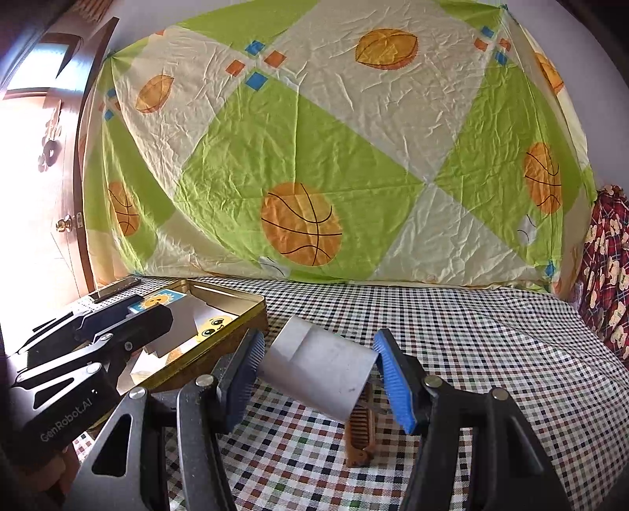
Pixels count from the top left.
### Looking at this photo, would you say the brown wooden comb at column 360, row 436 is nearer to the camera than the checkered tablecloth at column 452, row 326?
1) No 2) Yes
2

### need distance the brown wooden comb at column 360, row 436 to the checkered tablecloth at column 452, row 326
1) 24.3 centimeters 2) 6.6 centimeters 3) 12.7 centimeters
1

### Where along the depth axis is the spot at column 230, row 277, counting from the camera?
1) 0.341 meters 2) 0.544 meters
2

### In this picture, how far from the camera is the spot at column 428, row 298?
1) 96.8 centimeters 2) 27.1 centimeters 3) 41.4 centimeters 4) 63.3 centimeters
3

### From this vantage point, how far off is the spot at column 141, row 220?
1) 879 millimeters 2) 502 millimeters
2

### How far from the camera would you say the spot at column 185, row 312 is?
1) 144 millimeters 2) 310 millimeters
1

